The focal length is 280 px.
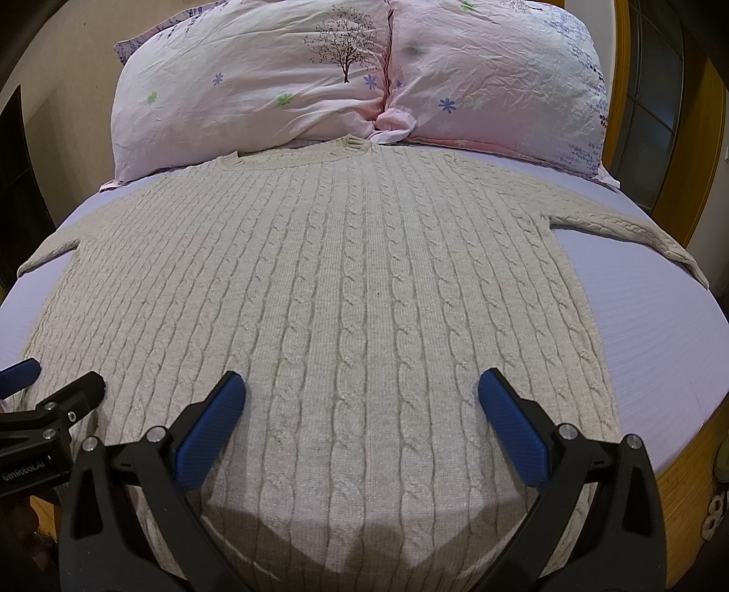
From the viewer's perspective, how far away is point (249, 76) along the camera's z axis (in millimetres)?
279

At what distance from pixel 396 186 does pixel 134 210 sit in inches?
12.56

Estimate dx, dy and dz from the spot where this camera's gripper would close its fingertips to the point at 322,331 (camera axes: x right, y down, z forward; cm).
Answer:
(-2.1, -2.2, 0.0)

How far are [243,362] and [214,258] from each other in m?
0.091

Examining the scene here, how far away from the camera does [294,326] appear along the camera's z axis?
131 mm

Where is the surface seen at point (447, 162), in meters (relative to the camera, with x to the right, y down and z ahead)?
(0.098, -0.163, 0.293)

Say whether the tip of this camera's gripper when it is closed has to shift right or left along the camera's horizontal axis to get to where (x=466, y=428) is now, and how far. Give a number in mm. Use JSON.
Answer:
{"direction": "right", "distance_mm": 39}

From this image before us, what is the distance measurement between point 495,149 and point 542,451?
0.459 m

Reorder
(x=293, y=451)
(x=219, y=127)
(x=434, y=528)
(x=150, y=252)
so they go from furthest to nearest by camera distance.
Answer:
(x=219, y=127)
(x=150, y=252)
(x=293, y=451)
(x=434, y=528)

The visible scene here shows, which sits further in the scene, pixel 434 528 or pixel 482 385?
pixel 482 385

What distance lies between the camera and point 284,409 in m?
0.103

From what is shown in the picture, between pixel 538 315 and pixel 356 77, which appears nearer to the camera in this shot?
pixel 538 315

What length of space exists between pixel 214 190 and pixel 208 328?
0.681 feet

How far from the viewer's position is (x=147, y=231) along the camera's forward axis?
21.0 centimetres

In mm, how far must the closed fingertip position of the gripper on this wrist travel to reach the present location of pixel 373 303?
37

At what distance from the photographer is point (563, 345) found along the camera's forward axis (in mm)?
117

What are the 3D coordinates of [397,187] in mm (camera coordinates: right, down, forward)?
(30, -102, 239)

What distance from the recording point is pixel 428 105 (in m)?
0.335

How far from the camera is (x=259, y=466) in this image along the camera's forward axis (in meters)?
0.086

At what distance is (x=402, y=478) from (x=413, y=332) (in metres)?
0.066

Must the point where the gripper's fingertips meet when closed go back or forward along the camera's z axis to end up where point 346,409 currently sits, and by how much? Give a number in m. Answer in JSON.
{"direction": "back", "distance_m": 0.026}

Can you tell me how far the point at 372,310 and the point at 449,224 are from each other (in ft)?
0.335

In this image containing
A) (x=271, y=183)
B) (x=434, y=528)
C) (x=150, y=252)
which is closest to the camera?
(x=434, y=528)

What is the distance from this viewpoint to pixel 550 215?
0.205 meters

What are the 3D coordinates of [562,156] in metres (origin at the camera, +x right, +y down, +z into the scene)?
(0.352, -0.255, 0.355)

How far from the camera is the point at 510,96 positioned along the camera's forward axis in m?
0.296

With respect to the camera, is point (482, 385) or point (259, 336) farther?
point (259, 336)
